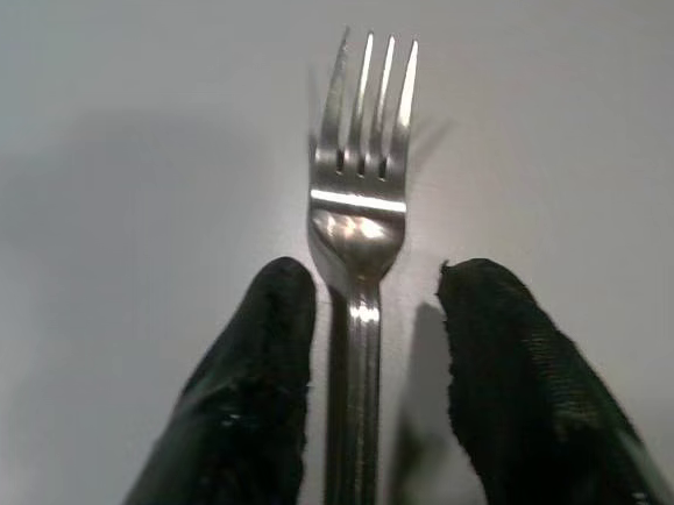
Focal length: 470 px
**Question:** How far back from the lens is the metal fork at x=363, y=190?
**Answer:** That's 11.7 centimetres.

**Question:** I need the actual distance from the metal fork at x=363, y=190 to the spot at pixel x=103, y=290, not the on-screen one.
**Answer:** Approximately 6.6 centimetres.

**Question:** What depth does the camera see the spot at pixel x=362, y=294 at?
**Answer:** Depth: 10.4 centimetres.

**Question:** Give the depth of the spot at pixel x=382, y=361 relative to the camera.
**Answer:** The spot at pixel x=382, y=361 sits about 10.7 centimetres away.

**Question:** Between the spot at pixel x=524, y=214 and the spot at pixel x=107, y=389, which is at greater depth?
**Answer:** The spot at pixel x=524, y=214 is farther.

